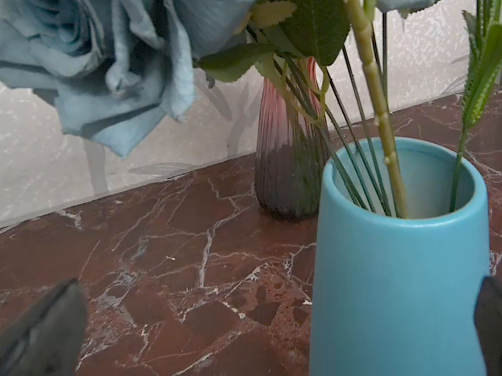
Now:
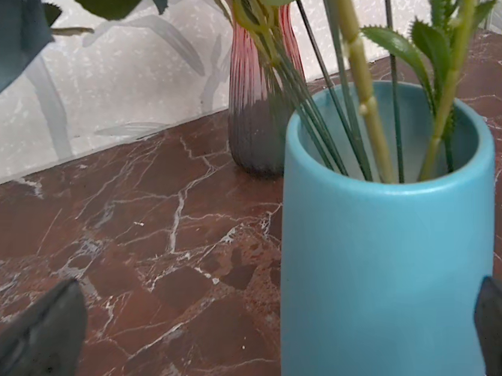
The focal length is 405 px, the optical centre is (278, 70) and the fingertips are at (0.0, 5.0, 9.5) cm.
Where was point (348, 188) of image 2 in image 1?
[372, 220]
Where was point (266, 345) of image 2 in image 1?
out of view
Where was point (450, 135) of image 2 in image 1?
[457, 180]
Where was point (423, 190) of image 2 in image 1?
[432, 224]
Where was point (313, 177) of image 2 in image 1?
[344, 210]
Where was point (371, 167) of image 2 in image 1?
[390, 205]
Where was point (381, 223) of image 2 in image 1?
[398, 250]
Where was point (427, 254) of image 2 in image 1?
[436, 275]
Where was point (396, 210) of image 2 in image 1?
[410, 239]
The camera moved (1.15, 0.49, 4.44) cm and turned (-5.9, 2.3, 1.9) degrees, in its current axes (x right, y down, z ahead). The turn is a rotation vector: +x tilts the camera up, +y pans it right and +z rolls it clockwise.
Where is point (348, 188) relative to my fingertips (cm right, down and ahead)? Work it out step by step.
Match in image 1: (372, 220)
Lens distortion: small, but non-square pixels can throw off triangulation
Estimated depth ≈ 11.7 cm
Right of the camera ≈ 2.0 cm
Down from the camera ≈ 3.2 cm
From the fingertips = (right, down, depth) − fingertips = (2.0, 3.2, 11.7) − (0.0, 5.0, 9.5) = (2.0, -1.8, 2.2) cm
Between the fingers? no
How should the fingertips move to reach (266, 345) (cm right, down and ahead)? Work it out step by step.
Match in image 1: out of view, so can't triangulate
Estimated depth ≈ 29.8 cm
Right of the camera ≈ -0.9 cm
Down from the camera ≈ 19.0 cm
From the fingertips = (right, down, depth) − fingertips = (-0.9, 19.0, 29.8) − (0.0, 5.0, 9.5) = (-0.9, 14.0, 20.3) cm
Between the fingers? no
